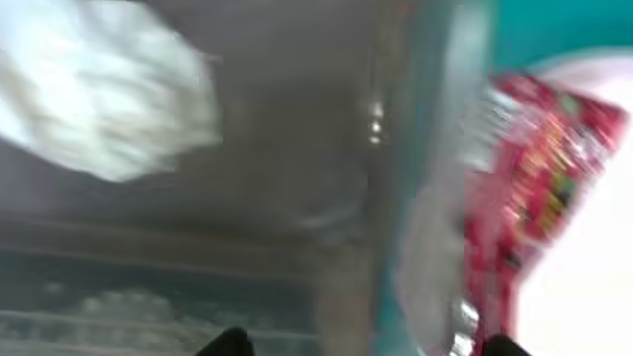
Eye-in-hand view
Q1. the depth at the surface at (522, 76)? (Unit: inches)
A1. 8.1 in

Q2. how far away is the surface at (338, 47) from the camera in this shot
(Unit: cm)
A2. 22.4 cm

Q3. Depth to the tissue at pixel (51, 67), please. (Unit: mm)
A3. 195 mm

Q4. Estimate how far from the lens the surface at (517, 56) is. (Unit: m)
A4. 0.219 m

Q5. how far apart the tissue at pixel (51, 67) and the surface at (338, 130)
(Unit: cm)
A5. 11.6 cm

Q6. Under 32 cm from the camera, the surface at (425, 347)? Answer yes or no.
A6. Yes

